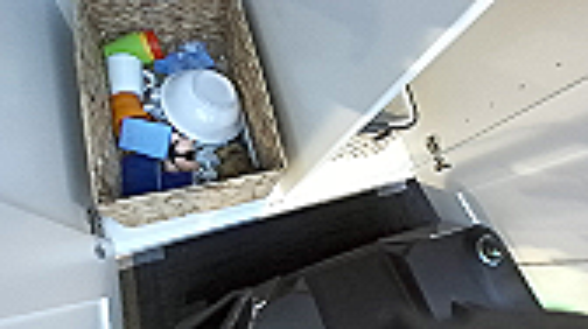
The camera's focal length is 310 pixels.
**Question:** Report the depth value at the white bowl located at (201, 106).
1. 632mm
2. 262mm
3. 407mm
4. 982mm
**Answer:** 1

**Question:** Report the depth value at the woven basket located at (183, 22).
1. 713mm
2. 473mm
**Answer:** 1

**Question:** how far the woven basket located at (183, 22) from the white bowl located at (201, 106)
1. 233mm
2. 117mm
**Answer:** 1

